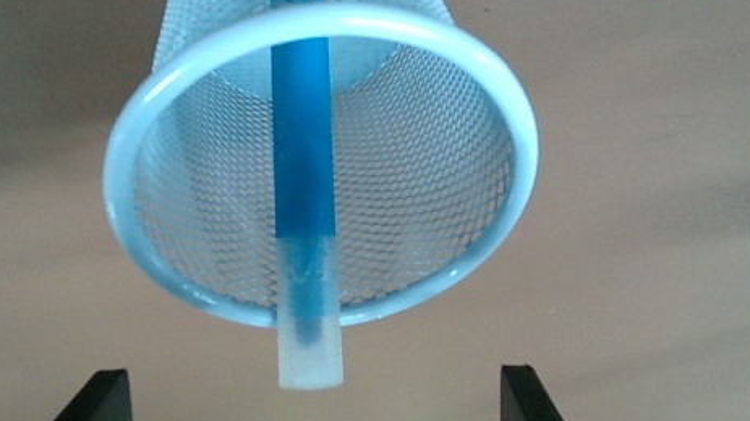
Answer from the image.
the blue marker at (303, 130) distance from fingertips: 2.7 in
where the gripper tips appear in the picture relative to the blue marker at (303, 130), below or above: below
